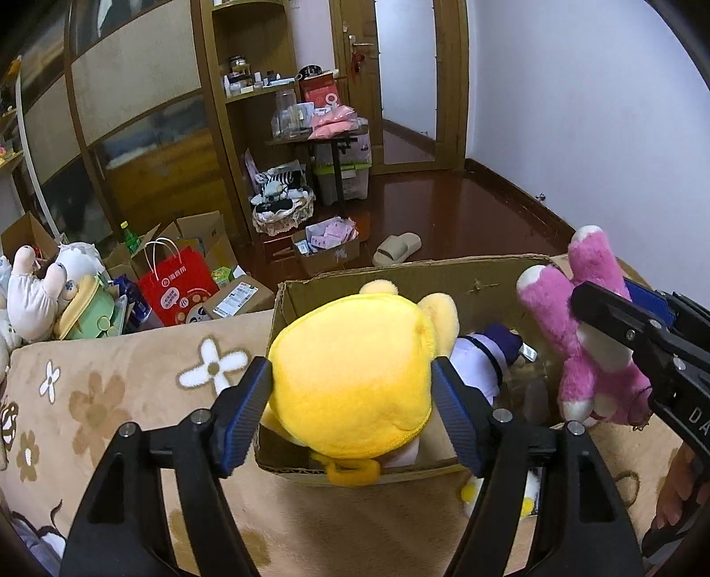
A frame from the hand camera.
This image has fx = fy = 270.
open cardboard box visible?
Yes.
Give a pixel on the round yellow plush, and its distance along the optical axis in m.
<355, 382>, 0.104 meters
